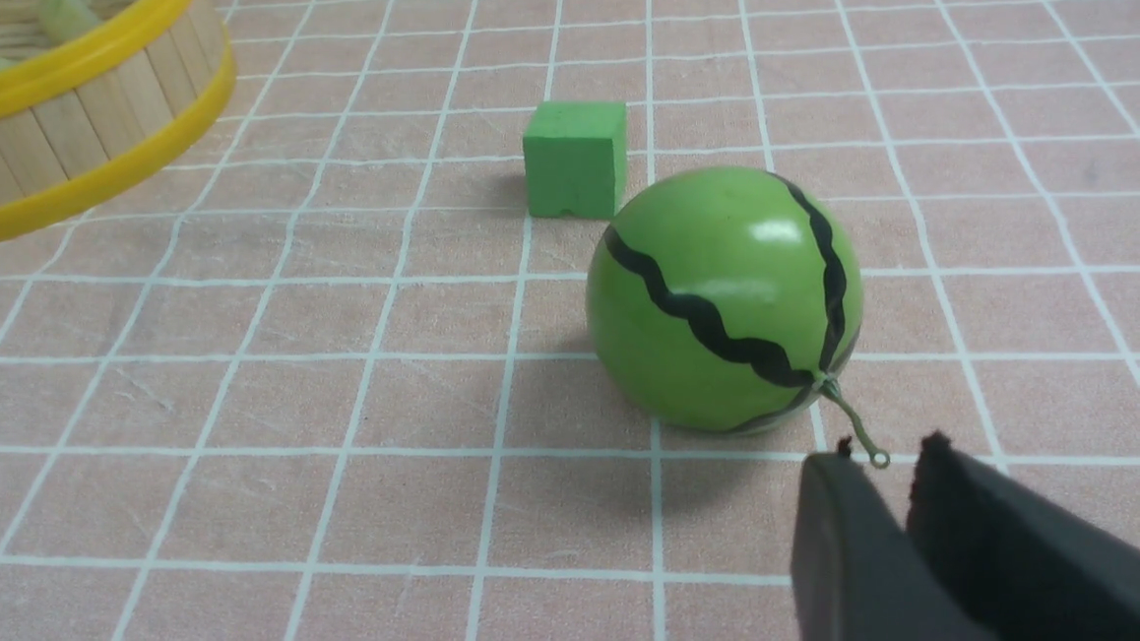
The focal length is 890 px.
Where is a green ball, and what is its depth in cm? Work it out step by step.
Position in the image: (727, 289)
Edges: (587, 277), (861, 320)
Span in the image = sqrt((861 - 587)^2 + (320 - 277)^2) = 277 px
Real span ≈ 7.5 cm
Distance from the camera = focal length * real span / span in the image = 890 * 7.5 / 277 = 24.1 cm
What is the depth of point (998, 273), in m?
0.314
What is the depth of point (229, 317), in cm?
33.7
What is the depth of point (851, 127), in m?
0.387
